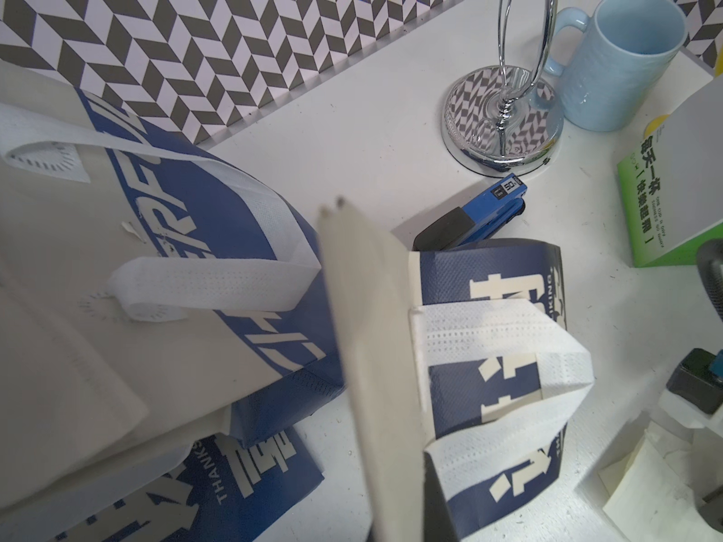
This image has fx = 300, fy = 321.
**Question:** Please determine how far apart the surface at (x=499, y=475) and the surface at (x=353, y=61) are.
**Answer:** 0.509 m

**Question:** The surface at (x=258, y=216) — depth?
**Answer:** 0.235 m

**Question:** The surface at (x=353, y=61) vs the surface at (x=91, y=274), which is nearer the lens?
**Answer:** the surface at (x=91, y=274)

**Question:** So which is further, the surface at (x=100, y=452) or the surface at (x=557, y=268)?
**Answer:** the surface at (x=557, y=268)

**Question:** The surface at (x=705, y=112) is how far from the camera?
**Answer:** 0.228 m

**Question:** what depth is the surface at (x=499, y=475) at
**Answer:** 0.133 m

